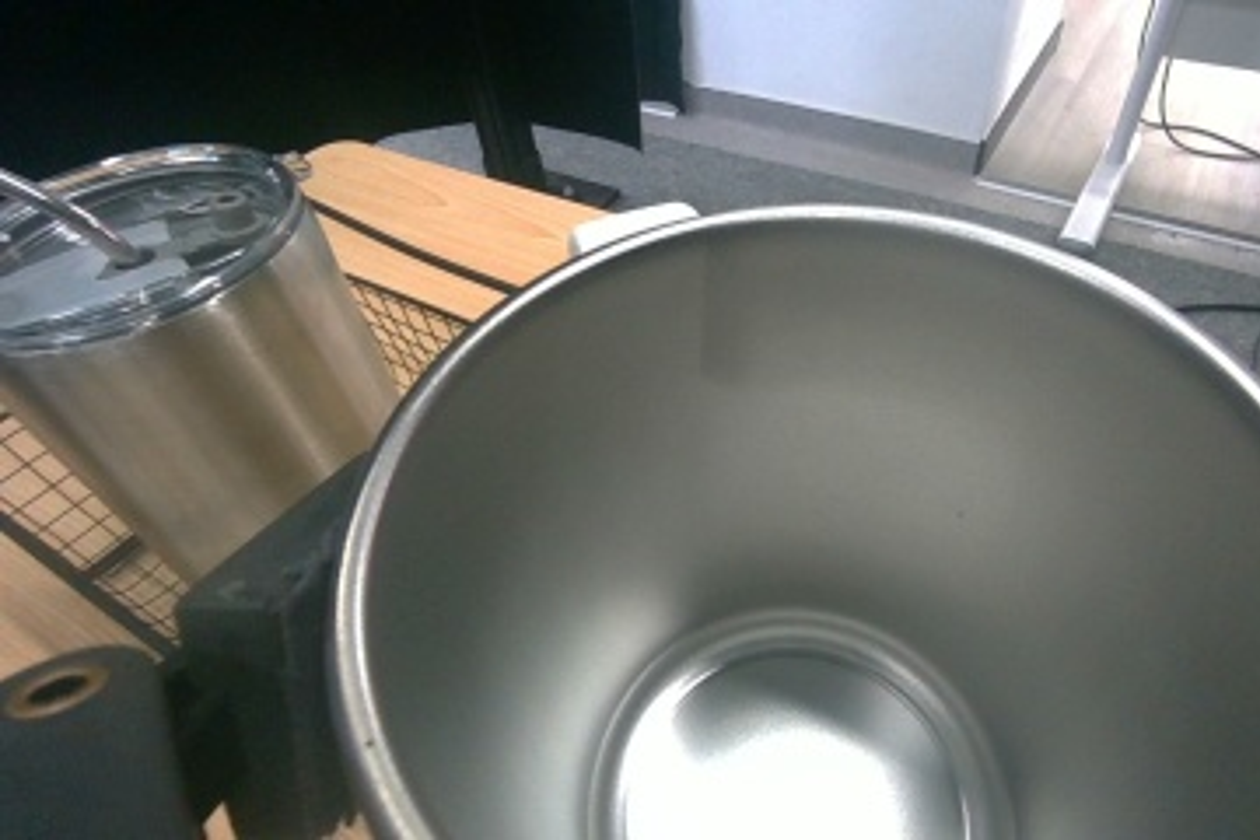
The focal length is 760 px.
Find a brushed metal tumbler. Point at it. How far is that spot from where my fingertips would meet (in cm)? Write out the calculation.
Where the fingertips would meet: at (801, 463), depth ~ 11.2 cm
Brushed metal tumbler: at (197, 379), depth ~ 18.7 cm
Forward = object depth - fingertip depth = 18.7 - 11.2 = 7.5 cm
Right of the fingertips ~ -14.3 cm
Down from the fingertips ~ -1.6 cm
Total distance = sqrt(forward**2 + right**2 + down**2) = sqrt(7.5**2 + (-14.3)**2 + (-1.6)**2) = 16.2 cm
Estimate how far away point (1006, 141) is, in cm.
189.5
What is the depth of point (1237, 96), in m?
2.009
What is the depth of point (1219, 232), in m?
1.605
